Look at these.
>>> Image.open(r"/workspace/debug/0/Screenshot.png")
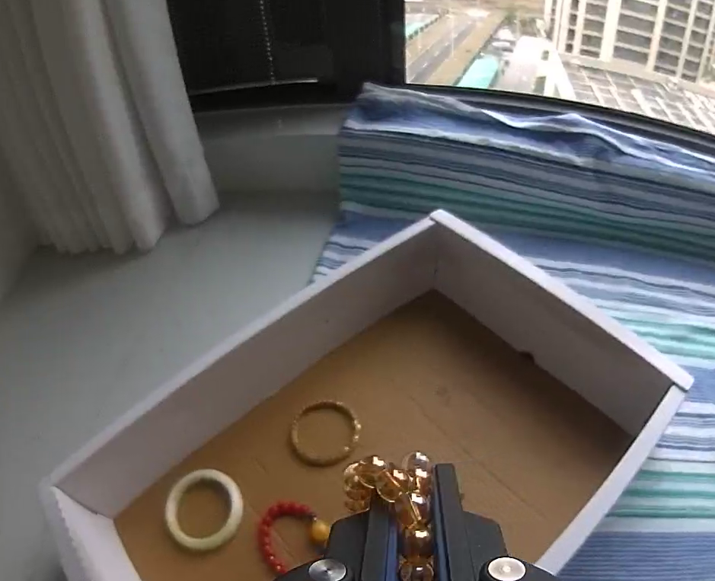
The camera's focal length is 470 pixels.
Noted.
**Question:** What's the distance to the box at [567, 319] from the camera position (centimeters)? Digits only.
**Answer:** 38.0

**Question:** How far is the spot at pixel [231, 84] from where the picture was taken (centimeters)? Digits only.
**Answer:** 72.6

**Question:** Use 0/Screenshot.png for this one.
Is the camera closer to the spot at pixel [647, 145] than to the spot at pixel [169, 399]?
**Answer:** no

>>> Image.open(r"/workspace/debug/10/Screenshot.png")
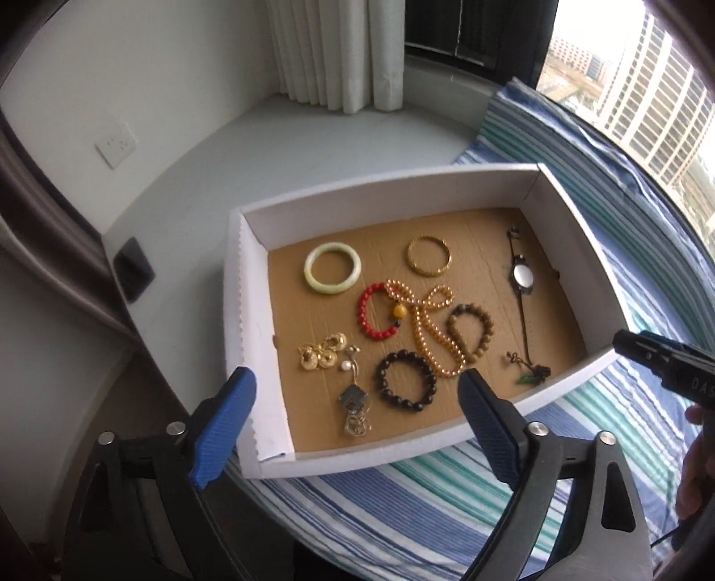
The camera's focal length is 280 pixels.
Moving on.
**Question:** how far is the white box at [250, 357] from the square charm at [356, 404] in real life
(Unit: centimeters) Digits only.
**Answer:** 12.5

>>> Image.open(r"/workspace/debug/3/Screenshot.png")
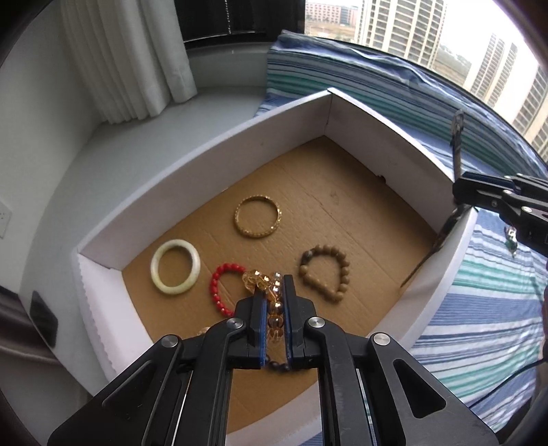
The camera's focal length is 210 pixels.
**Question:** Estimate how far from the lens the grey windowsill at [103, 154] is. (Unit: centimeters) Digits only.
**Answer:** 39.5

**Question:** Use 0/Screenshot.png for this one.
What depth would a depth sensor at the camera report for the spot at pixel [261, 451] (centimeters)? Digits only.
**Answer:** 40.0

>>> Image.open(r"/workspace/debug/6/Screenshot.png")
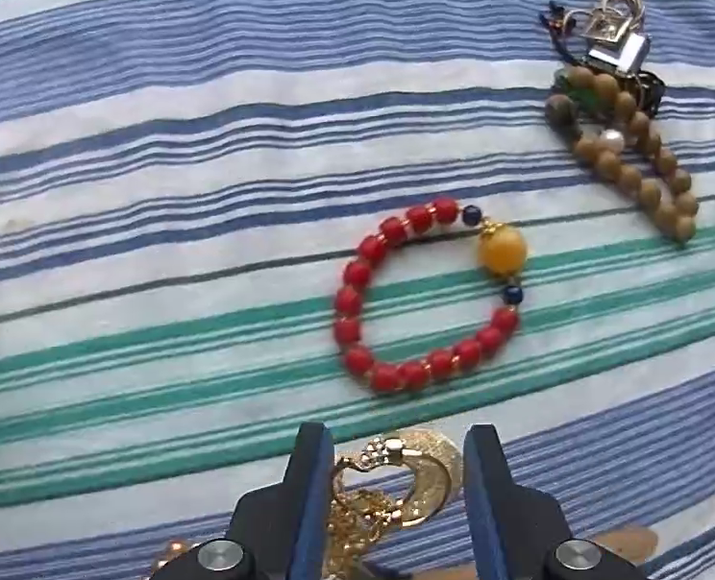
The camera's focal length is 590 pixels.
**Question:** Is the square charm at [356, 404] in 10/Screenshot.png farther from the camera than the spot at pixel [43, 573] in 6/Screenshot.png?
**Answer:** yes

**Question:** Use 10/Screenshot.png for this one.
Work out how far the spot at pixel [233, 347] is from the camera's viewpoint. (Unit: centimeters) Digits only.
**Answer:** 23.0

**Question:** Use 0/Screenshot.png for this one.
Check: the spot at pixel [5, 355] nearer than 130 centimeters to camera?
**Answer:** yes

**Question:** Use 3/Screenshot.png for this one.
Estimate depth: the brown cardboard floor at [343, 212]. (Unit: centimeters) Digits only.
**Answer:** 28.7

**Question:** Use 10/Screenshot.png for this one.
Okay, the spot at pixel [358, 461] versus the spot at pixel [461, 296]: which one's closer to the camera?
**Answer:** spot at pixel [358, 461]

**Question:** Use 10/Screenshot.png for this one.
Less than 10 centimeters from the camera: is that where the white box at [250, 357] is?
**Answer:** no

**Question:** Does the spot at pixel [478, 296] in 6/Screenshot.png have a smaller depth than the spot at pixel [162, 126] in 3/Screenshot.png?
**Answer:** yes

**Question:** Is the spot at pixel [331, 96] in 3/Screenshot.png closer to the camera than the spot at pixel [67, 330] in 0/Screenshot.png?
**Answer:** yes

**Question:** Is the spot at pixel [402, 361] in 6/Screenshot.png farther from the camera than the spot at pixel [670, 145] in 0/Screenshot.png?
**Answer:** no

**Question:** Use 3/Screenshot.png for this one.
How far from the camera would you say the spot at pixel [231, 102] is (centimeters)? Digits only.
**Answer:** 43.4

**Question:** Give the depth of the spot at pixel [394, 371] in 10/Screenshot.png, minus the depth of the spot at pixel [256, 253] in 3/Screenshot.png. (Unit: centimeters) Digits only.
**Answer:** 4.1

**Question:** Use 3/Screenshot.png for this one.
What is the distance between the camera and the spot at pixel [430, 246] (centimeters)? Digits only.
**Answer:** 25.8

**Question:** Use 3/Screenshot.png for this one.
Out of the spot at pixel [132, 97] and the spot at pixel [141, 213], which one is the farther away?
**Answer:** spot at pixel [132, 97]

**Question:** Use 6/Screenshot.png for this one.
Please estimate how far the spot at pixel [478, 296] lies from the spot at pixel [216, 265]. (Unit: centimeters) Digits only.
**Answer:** 9.0

